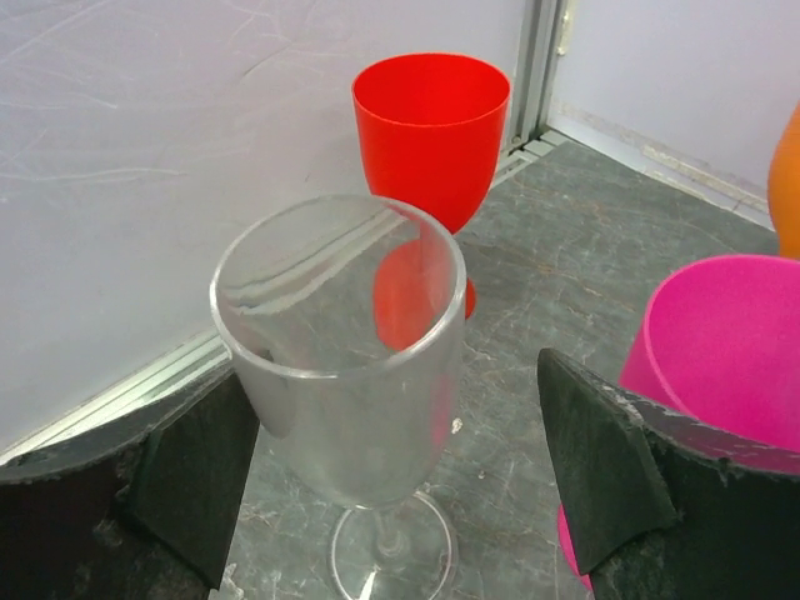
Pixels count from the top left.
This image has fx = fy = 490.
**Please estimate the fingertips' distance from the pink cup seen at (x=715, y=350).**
From the fingertips, the distance to the pink cup seen at (x=715, y=350) comes to 12.7 cm.

